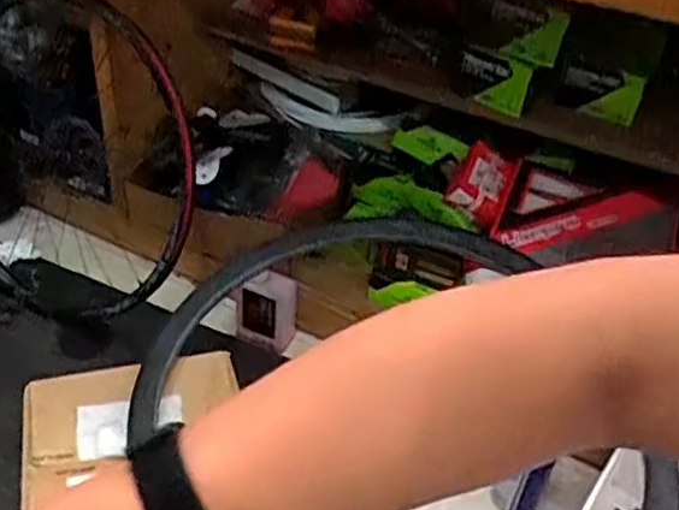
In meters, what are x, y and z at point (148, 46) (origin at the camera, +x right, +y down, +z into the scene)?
(-0.267, -0.292, 1.071)

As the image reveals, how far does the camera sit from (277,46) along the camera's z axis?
4.268 feet

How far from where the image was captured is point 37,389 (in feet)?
3.245

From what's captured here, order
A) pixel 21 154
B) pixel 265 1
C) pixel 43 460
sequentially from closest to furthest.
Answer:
pixel 43 460
pixel 265 1
pixel 21 154

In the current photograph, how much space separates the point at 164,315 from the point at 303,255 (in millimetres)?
318

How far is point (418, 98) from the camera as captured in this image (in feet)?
4.243

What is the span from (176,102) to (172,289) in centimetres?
40.0

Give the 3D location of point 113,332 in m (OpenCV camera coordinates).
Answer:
(-0.389, 0.134, 1.315)

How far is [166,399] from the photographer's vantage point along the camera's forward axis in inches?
39.11

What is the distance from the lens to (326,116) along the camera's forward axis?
54.66 inches

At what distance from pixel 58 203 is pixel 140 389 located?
1.685ft

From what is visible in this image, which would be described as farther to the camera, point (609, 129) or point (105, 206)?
point (105, 206)

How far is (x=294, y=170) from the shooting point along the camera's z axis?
118.8cm

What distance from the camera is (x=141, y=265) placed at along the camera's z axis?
130.1cm

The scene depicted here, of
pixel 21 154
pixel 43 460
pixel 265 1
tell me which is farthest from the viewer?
pixel 21 154

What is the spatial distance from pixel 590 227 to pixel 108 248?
79.0 centimetres

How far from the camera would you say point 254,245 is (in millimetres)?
1244

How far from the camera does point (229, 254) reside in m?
1.278

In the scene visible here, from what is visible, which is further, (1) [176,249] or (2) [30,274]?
(2) [30,274]

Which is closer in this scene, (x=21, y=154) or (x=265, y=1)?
(x=265, y=1)

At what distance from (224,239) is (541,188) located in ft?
1.668

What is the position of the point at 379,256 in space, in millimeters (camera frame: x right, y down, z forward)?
(60, 3, 1178)

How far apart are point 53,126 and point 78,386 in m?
0.509
